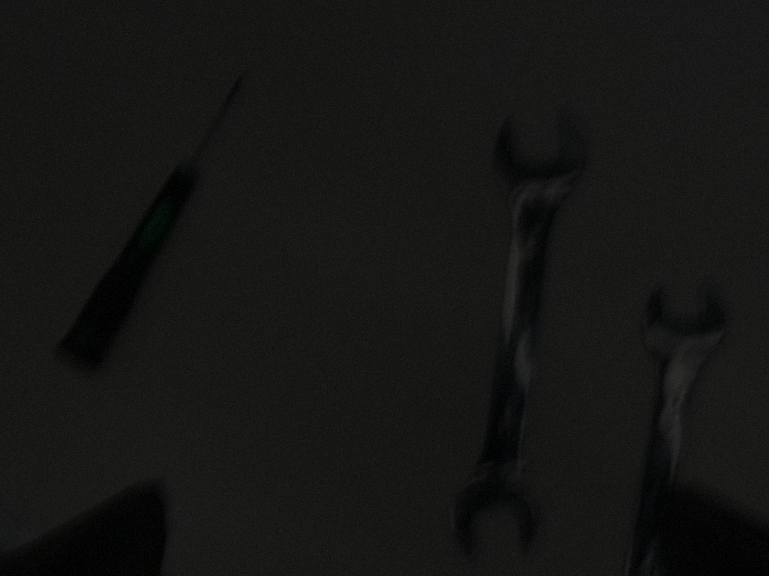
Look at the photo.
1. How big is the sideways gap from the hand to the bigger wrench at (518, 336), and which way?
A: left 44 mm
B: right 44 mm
B
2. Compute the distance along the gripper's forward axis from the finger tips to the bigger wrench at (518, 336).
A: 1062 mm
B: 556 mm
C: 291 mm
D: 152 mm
D
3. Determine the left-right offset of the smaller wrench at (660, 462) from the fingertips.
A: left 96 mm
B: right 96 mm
B
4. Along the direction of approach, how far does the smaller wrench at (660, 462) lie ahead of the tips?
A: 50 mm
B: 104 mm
B
